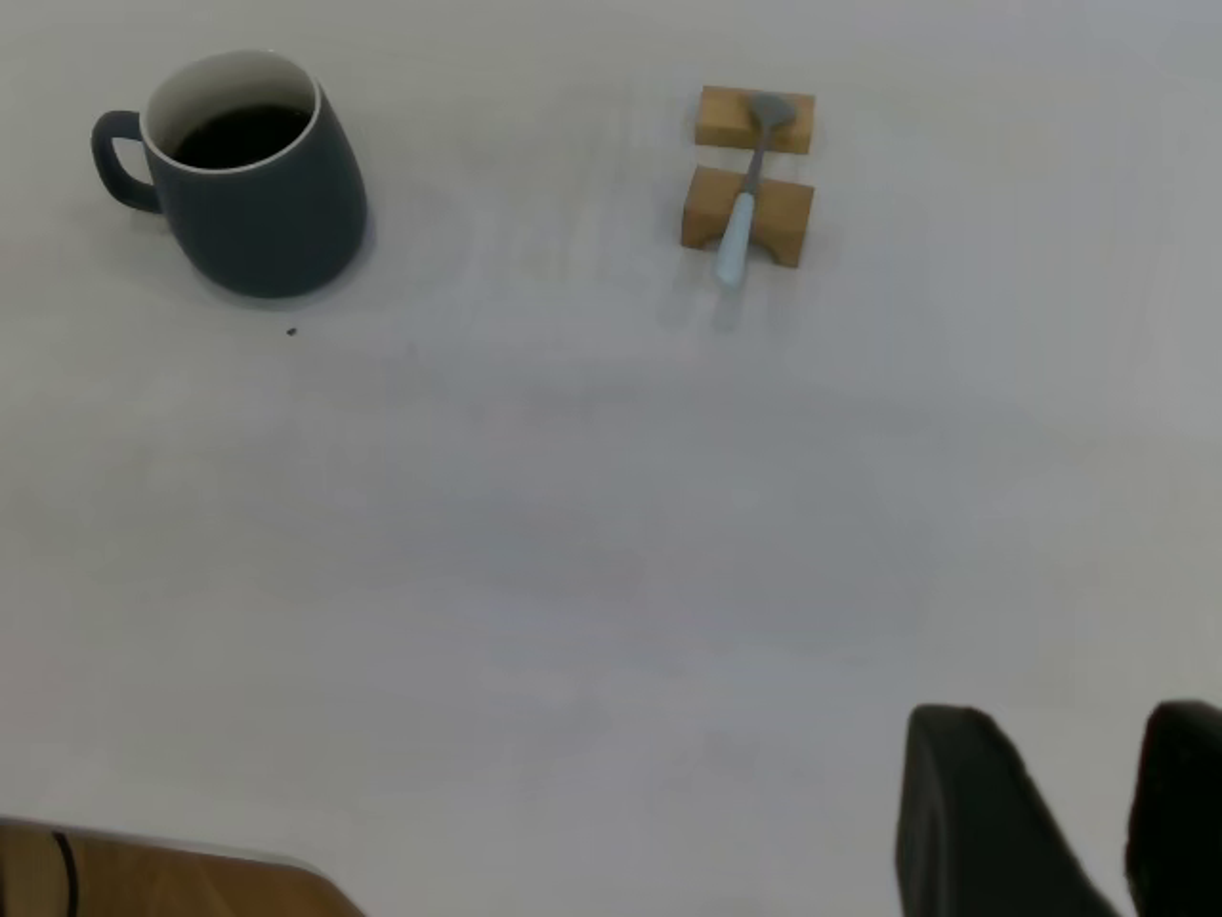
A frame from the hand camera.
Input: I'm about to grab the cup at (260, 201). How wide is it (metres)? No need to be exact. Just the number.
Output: 0.09
